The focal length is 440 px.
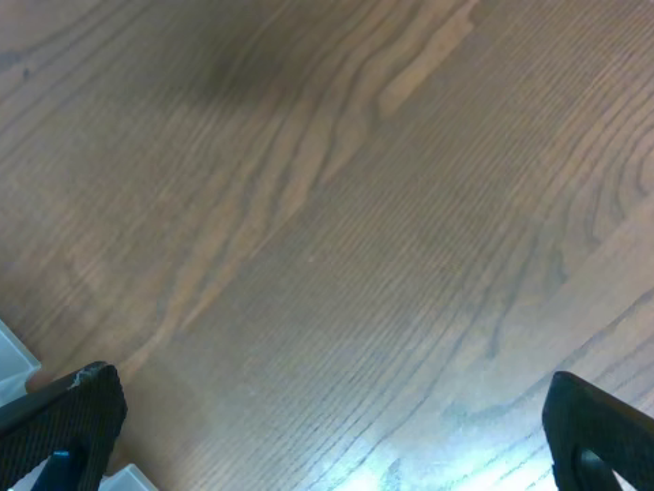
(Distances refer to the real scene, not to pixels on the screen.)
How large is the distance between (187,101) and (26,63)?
0.139 metres

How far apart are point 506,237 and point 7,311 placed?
38.8 cm

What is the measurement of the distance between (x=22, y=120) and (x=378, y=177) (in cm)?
28.8

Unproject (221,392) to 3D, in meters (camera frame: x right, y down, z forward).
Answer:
(-0.079, 0.110, 0.332)

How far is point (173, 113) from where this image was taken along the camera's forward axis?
0.345m

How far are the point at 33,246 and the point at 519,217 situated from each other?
0.375 meters

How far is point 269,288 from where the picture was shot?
0.334 m

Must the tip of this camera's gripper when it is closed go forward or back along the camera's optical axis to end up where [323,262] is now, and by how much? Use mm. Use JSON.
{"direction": "forward", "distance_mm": 237}

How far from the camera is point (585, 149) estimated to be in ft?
1.068

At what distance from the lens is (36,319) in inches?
13.49

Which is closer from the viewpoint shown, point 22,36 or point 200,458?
point 200,458

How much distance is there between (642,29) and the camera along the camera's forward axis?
32.8 cm

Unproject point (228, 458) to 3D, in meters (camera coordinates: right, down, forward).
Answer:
(-0.074, 0.159, 0.329)

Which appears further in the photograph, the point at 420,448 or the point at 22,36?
the point at 22,36

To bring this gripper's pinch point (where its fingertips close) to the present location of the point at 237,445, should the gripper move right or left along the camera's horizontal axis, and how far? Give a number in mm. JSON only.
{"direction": "left", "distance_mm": 66}

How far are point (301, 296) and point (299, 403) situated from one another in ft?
0.258

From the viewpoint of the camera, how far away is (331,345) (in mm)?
329

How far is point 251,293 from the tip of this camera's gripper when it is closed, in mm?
246

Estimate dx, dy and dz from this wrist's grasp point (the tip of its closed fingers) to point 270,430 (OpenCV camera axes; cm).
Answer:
(-4.2, 10.3, 23.4)

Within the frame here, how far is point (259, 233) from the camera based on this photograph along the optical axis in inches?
13.23

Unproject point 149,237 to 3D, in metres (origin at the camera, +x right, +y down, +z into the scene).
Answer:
(-0.137, -0.006, 0.341)

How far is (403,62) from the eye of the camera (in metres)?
0.337

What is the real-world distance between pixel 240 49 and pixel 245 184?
107 mm

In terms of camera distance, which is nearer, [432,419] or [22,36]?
[432,419]

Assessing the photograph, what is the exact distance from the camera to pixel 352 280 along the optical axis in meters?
0.331
